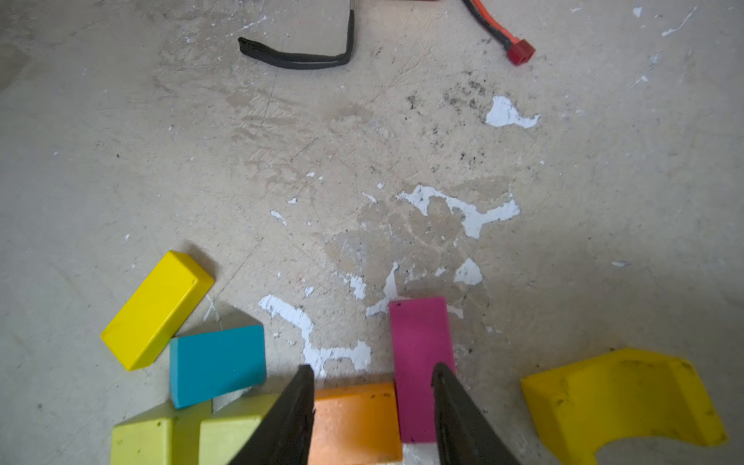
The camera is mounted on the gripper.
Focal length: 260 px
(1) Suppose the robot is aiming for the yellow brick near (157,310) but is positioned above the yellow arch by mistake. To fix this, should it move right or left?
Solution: Left.
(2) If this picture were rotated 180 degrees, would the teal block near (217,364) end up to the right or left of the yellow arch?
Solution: Right.
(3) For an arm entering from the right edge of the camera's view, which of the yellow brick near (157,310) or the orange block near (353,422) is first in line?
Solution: The orange block.
